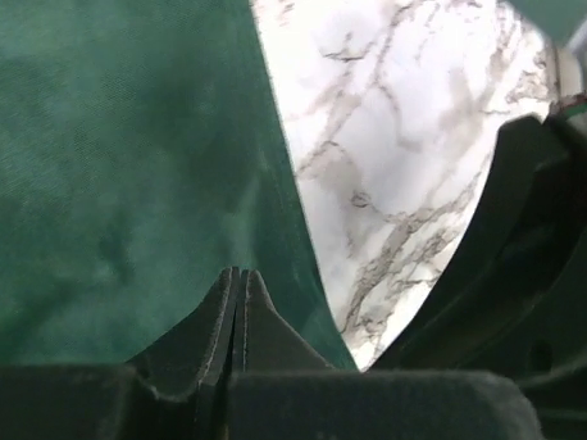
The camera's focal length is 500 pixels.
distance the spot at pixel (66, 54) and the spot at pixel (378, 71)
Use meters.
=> 0.150
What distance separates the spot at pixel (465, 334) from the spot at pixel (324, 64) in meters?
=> 0.126
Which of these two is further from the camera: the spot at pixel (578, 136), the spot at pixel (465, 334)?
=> spot at pixel (465, 334)
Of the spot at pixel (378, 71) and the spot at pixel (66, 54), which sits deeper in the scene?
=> spot at pixel (378, 71)
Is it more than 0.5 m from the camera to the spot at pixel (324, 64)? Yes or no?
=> No
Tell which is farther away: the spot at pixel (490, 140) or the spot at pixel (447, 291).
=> spot at pixel (490, 140)
